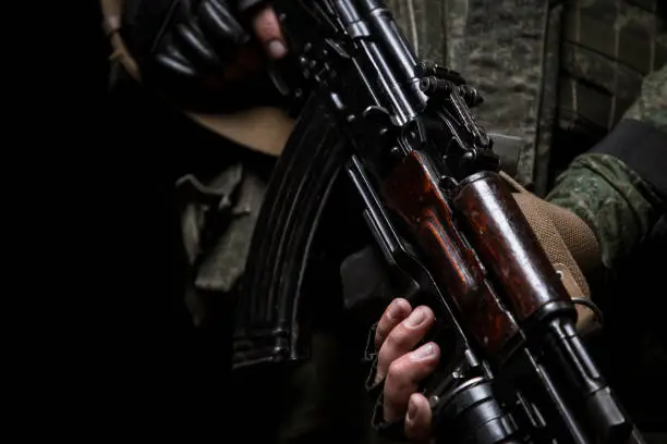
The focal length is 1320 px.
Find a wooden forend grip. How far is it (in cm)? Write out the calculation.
Location: (510, 249)
Edges: (468, 177), (549, 317)
Size in the image = sqrt((549 - 468)**2 + (317 - 177)**2) = 162 px
True size ~ 11.0 cm
Distance = focal length * true size / size in the image = 1320 * 11.0 / 162 = 89.6 cm
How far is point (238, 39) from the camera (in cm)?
119.3
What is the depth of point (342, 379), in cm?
126.6
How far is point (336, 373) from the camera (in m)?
1.27
